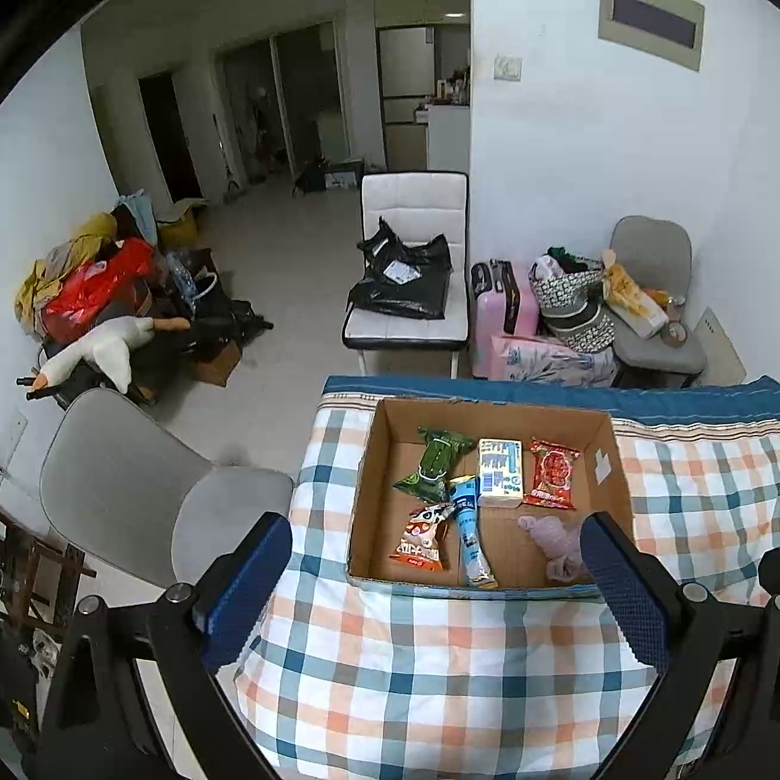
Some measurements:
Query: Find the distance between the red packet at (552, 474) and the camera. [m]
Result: Approximately 0.505 m.
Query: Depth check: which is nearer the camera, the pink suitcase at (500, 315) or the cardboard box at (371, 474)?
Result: The cardboard box is nearer.
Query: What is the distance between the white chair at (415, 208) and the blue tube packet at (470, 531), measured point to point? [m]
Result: Straight line: 1.153 m.
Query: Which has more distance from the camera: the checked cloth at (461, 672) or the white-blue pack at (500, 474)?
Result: It would be the white-blue pack.
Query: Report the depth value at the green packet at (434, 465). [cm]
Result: 49.5 cm from the camera.
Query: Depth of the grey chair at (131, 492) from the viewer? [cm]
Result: 64.1 cm or so.
